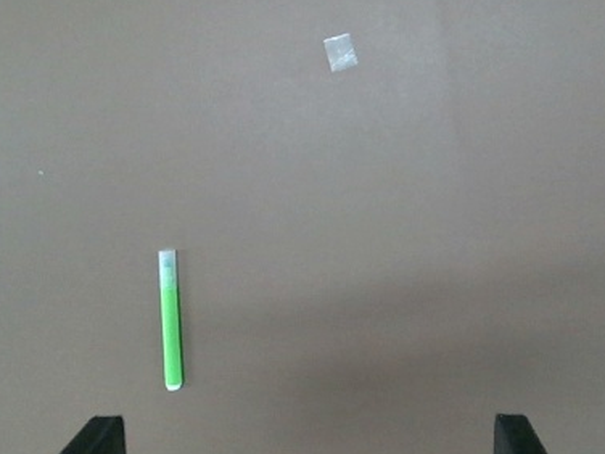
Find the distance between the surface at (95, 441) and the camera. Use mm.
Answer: It's about 141 mm away.
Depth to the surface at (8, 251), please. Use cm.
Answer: I'd estimate 62.2 cm.
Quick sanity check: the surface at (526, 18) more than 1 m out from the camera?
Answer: no
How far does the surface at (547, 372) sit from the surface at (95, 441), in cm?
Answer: Roughly 50.8 cm in a straight line.
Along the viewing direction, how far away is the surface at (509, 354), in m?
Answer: Maybe 0.566 m.
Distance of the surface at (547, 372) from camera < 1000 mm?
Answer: yes
